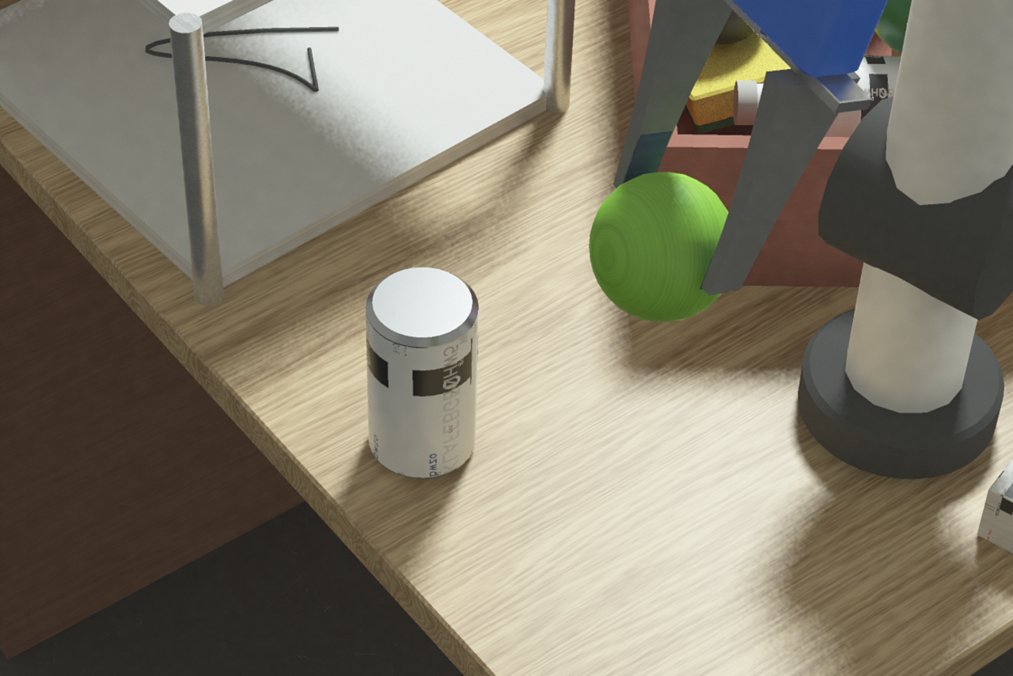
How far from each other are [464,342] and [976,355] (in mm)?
336

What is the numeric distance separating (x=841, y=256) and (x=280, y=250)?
37.0 centimetres

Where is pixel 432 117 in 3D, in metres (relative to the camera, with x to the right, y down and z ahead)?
(-0.052, -0.154, 1.688)

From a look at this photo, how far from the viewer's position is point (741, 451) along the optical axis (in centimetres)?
149.4

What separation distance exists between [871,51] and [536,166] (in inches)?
10.98

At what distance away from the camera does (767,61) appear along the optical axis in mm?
1680

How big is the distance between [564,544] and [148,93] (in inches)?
19.16

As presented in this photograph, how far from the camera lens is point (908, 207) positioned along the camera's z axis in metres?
1.361

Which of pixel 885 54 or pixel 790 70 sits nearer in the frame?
pixel 790 70

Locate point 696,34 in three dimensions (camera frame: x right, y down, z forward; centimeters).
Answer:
(8.4, -13.4, 106.5)

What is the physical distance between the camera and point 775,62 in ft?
5.501

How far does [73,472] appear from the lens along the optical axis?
2.199 metres

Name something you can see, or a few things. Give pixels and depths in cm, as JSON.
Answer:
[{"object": "can", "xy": [422, 371], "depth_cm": 140.0}]

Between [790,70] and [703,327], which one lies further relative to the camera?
[703,327]

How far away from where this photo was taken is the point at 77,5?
1.766m

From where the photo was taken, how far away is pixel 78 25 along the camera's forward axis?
5.741 feet

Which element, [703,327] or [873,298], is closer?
[873,298]

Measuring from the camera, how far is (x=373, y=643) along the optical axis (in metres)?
2.328
